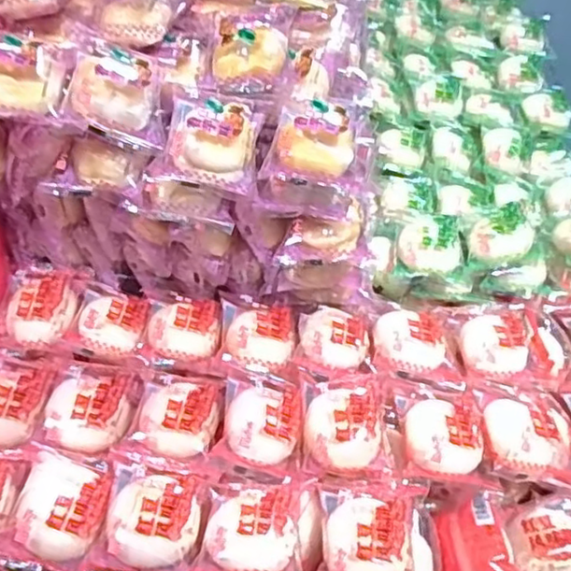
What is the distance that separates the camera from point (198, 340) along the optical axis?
51.6 centimetres

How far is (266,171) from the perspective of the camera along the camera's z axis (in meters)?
0.455

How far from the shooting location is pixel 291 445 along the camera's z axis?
462 millimetres

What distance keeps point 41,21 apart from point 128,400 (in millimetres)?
298

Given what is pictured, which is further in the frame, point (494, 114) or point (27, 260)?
point (494, 114)

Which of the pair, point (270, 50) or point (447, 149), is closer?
point (270, 50)

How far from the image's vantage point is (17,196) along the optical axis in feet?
1.564

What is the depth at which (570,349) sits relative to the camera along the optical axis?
0.572 meters

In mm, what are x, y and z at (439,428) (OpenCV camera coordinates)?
(111, 103, 461)

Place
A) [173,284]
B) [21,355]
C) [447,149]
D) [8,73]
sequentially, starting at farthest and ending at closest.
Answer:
[447,149]
[173,284]
[21,355]
[8,73]

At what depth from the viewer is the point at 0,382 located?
47.5cm

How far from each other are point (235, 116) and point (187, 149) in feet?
0.131

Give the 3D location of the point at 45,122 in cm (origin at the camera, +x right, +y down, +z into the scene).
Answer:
(-16.3, -11.0, 43.5)

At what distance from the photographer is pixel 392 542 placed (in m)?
0.408

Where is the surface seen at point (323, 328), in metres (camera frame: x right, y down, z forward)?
(0.031, 0.035, 0.519)

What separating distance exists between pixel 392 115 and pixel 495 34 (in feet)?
0.901

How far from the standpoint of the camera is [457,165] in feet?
2.268

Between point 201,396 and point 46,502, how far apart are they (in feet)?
0.414

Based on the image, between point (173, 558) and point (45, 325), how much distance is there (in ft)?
0.709

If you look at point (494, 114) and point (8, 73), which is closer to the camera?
point (8, 73)

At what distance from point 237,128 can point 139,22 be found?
12.3cm

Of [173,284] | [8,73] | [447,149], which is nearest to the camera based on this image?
[8,73]

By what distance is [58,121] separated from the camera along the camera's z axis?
427 mm
